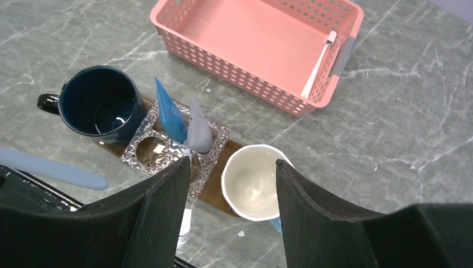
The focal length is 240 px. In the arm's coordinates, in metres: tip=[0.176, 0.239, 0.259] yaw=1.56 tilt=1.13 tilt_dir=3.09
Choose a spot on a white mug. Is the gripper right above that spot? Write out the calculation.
White mug: pixel (249, 175)
Spot straight below the gripper: (227, 178)
Gap right in the image: about 0.024 m
Gap up in the image: about 0.003 m
Image right, in the arm's axes = (cos(yaw), sin(yaw)) = (cos(1.56), sin(1.56)) = (0.011, 1.000)
Image up, in the arm's axes = (-sin(yaw), cos(yaw)) = (-1.000, 0.011)
Move = gap right * image right + gap up * image up = 0.024 * (0.011, 1.000) + 0.003 * (-1.000, 0.011) = (-0.003, 0.024) m
Target = tip + move = (0.176, 0.239) + (-0.003, 0.024) = (0.173, 0.263) m
Length of the move = sqrt((-0.003)^2 + 0.024^2) = 0.024 m
Lined up (within 0.02 m)? 0.024 >= 0.02, so no
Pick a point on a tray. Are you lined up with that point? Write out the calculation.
Tray: pixel (211, 195)
Spot straight below the gripper: (227, 178)
Gap right in the image: about -0.021 m
Gap up in the image: about -0.017 m
Image right, in the arm's axes = (cos(yaw), sin(yaw)) = (cos(1.56), sin(1.56)) = (0.011, 1.000)
Image up, in the arm's axes = (-sin(yaw), cos(yaw)) = (-1.000, 0.011)
Move = gap right * image right + gap up * image up = -0.021 * (0.011, 1.000) + (-0.017) * (-1.000, 0.011) = (0.017, -0.021) m
Target = tip + move = (0.176, 0.239) + (0.017, -0.021) = (0.193, 0.218) m
Length of the move = sqrt(0.017^2 + (-0.021)^2) = 0.027 m
Lined up (within 0.02 m)? 0.027 >= 0.02, so no
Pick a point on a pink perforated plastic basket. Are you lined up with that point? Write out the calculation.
Pink perforated plastic basket: pixel (251, 40)
Spot straight below the gripper: (227, 178)
Gap right in the image: about 0.046 m
Gap up in the image: about 0.269 m
Image right, in the arm's axes = (cos(yaw), sin(yaw)) = (cos(1.56), sin(1.56)) = (0.011, 1.000)
Image up, in the arm's axes = (-sin(yaw), cos(yaw)) = (-1.000, 0.011)
Move = gap right * image right + gap up * image up = 0.046 * (0.011, 1.000) + 0.269 * (-1.000, 0.011) = (-0.268, 0.049) m
Target = tip + move = (0.176, 0.239) + (-0.268, 0.049) = (-0.092, 0.288) m
Length of the move = sqrt((-0.268)^2 + 0.049^2) = 0.272 m
Lined up (within 0.02 m)? 0.272 >= 0.02, so no
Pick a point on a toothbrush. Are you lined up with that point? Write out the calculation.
Toothbrush: pixel (332, 36)
Spot straight below the gripper: (227, 178)
Gap right in the image: about 0.199 m
Gap up in the image: about 0.276 m
Image right, in the arm's axes = (cos(yaw), sin(yaw)) = (cos(1.56), sin(1.56)) = (0.011, 1.000)
Image up, in the arm's axes = (-sin(yaw), cos(yaw)) = (-1.000, 0.011)
Move = gap right * image right + gap up * image up = 0.199 * (0.011, 1.000) + 0.276 * (-1.000, 0.011) = (-0.274, 0.202) m
Target = tip + move = (0.176, 0.239) + (-0.274, 0.202) = (-0.098, 0.441) m
Length of the move = sqrt((-0.274)^2 + 0.202^2) = 0.340 m
Lined up (within 0.02 m)? 0.340 >= 0.02, so no
